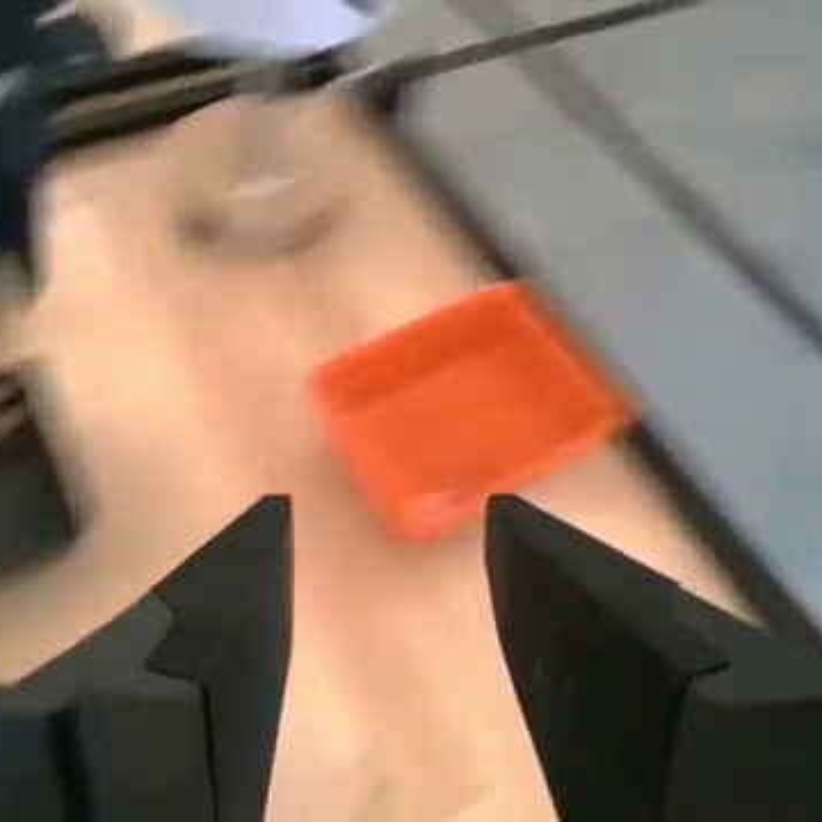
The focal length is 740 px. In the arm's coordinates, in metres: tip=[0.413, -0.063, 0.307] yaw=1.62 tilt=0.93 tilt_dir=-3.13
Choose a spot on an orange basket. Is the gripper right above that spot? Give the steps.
Orange basket: pixel (469, 409)
Spot straight below the gripper: (318, 778)
Error right in the image ≈ 0.097 m
Error up in the image ≈ 0.223 m
Image right, in the arm's axes = (cos(yaw), sin(yaw)) = (cos(1.62), sin(1.62)) = (-0.049, 0.999)
Image up, in the arm's axes = (-sin(yaw), cos(yaw)) = (-0.999, -0.049)
Move = error right * image right + error up * image up = 0.097 * (-0.049, 0.999) + 0.223 * (-0.999, -0.049) = (-0.228, 0.086) m
Goal = tip + move = (0.413, -0.063) + (-0.228, 0.086) = (0.185, 0.023) m
Length of the move = sqrt((-0.228)^2 + 0.086^2) = 0.244 m
Lined up (within 0.02 m)? 0.244 >= 0.02, so no
